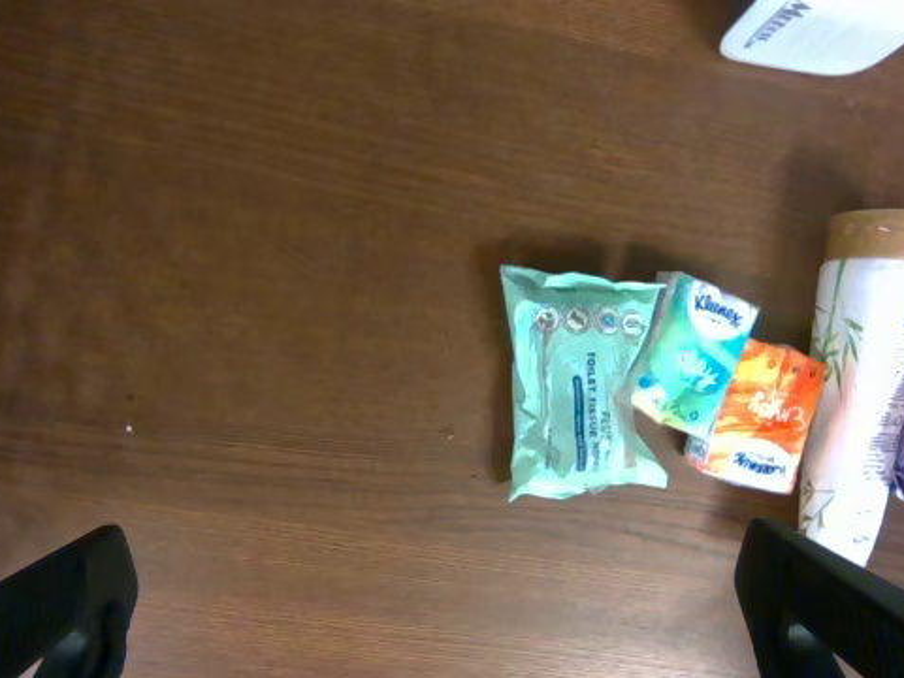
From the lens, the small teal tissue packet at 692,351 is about 12.3 inches away.
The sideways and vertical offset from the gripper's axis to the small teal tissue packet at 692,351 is 5.1 inches right and 2.8 inches down.
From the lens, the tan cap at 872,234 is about 12.2 inches away.
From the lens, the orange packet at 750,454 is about 12.8 inches away.
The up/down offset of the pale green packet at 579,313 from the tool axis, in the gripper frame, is 2.0 inches down.
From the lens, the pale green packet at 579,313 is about 12.0 inches away.
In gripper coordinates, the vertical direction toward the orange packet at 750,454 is down.
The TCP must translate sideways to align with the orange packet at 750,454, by 6.5 inches right.
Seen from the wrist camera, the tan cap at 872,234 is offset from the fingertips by 8.7 inches right.
